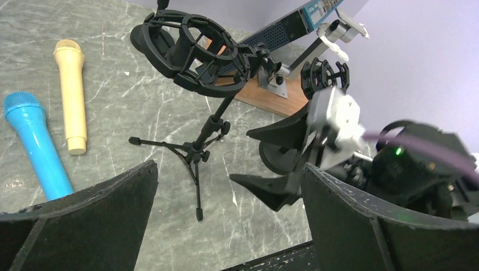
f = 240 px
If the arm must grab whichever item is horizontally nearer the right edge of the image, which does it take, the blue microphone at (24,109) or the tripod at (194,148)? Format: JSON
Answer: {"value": "the tripod"}
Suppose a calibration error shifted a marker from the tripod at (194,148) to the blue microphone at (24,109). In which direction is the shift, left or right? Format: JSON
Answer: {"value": "left"}
